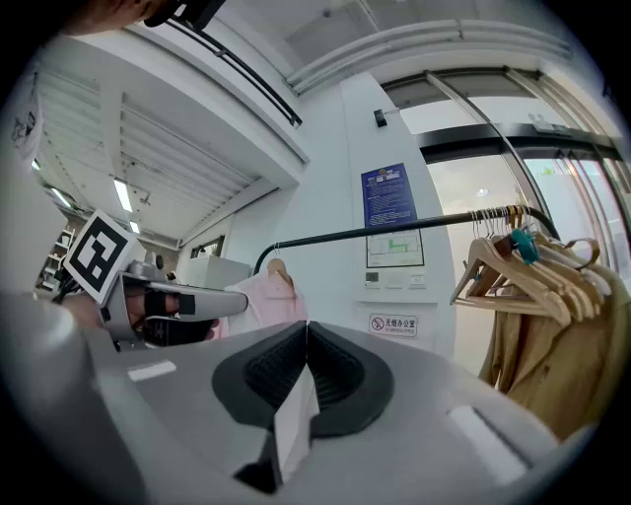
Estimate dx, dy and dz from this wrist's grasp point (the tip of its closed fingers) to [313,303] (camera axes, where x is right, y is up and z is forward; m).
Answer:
(0.007, -0.296, 0.838)

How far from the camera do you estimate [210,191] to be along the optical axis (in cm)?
192.0

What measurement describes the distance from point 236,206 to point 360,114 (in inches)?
76.94

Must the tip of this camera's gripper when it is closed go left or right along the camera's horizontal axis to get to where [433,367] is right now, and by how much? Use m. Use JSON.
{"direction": "right", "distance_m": 0.059}

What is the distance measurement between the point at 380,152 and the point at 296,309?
3.850 ft

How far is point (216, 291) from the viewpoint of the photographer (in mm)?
129

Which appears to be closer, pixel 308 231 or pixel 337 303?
pixel 337 303

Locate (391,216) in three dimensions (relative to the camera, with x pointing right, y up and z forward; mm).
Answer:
(448, 191, 777)

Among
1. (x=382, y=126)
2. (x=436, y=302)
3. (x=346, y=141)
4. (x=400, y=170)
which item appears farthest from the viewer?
(x=346, y=141)

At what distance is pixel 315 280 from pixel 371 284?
0.37 m

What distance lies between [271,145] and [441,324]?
5.512ft

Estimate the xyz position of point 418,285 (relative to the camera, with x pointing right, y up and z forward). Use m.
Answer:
(0.506, -0.170, 0.619)

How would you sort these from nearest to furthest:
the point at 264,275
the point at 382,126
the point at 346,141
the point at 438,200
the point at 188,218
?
the point at 264,275 → the point at 438,200 → the point at 382,126 → the point at 346,141 → the point at 188,218

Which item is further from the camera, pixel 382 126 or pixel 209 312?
pixel 382 126

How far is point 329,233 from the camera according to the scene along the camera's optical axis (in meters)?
1.01

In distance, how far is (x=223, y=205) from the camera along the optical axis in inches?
88.38

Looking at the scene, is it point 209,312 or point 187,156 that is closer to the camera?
point 209,312

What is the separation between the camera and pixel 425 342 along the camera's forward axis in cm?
54.8

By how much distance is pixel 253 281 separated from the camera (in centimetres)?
44.4

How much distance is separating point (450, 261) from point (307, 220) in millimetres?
974

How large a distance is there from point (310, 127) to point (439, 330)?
235.5 cm

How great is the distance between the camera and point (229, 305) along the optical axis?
134 mm

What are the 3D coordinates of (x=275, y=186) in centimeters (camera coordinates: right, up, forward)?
(-41.4, 70.1, 154.9)

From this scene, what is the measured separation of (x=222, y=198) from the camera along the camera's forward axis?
209.8 centimetres

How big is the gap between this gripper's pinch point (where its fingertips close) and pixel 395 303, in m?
0.74

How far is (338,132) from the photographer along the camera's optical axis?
4.151 ft

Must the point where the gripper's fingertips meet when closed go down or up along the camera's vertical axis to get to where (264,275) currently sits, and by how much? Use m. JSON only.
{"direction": "down", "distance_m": 0.034}
